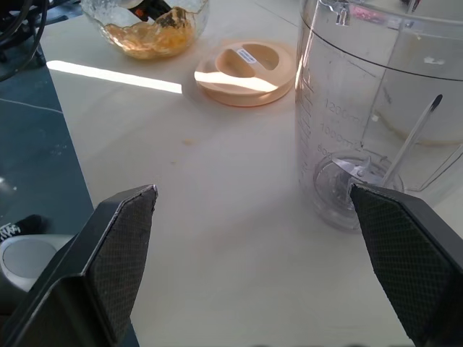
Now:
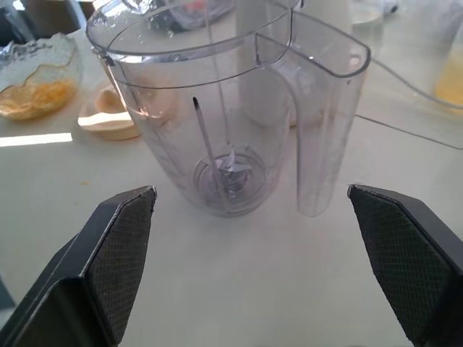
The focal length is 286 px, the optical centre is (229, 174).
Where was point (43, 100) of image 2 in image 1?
[164, 43]
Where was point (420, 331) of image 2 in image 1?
on the gripper
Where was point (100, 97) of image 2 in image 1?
[221, 55]
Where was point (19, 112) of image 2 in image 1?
[139, 51]
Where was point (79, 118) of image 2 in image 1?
[196, 72]
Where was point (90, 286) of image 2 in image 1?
on the gripper
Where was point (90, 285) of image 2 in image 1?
on the gripper
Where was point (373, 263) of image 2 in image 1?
on the gripper
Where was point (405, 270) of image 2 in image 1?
on the gripper
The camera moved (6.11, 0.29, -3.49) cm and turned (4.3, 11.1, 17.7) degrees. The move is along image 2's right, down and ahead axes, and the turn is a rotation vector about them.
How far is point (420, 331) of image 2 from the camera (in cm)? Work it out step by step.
Same point in image 1: it moves with the camera, so can't triangulate
Depth: about 6.5 cm
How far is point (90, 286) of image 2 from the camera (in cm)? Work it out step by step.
Same point in image 1: it moves with the camera, so can't triangulate
Depth: about 5.6 cm
